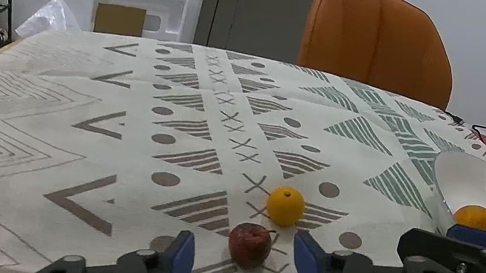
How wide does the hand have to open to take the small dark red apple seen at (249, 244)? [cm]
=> Somewhere near 2.5 centimeters.
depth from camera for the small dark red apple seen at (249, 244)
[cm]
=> Estimated at 18.1 centimeters.
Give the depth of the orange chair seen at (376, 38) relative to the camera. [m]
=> 0.757 meters.
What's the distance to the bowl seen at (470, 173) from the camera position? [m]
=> 0.315 meters, roughly.
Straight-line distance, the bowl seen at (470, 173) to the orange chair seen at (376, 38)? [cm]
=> Just about 54.8 centimeters.
